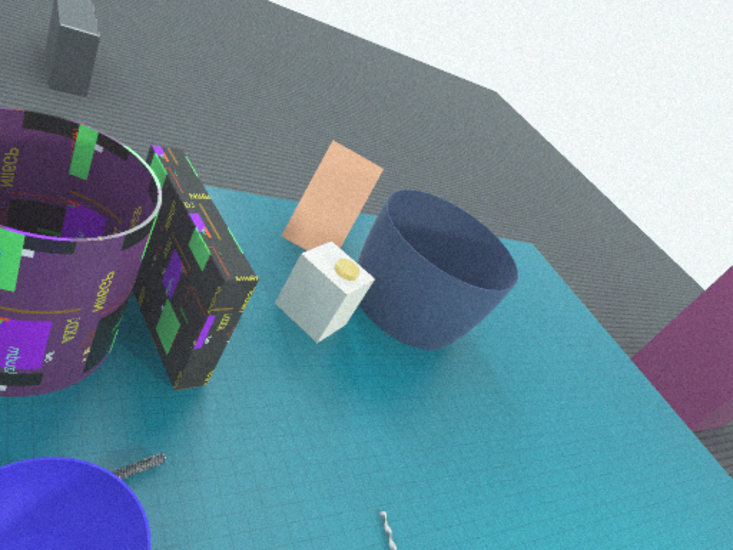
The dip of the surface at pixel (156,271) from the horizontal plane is 90 degrees.
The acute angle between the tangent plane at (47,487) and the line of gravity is 30 degrees.
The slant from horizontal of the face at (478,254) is 87 degrees.
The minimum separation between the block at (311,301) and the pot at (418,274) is 1.0 inches.
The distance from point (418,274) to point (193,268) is 9.7 inches.
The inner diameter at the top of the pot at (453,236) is 6.8 inches.
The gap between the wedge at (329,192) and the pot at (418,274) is 1.0 inches.
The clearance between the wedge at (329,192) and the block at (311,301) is 2.8 inches.
